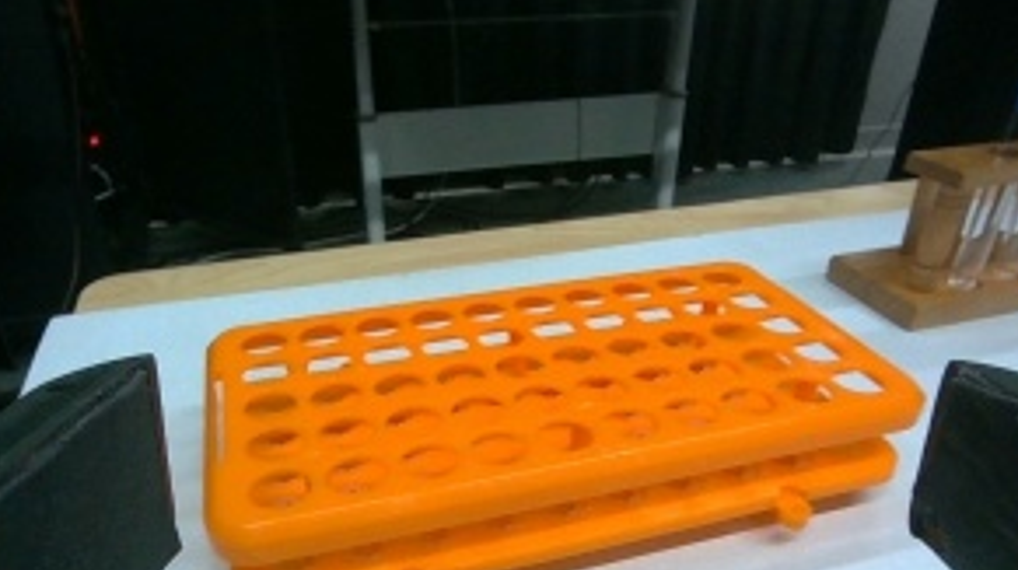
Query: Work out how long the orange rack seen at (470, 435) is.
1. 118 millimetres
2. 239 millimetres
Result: 2.
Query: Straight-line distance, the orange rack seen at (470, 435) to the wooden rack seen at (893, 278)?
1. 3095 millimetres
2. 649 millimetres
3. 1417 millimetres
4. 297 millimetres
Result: 4.
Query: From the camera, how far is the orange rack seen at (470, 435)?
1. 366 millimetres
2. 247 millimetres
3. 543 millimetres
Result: 2.
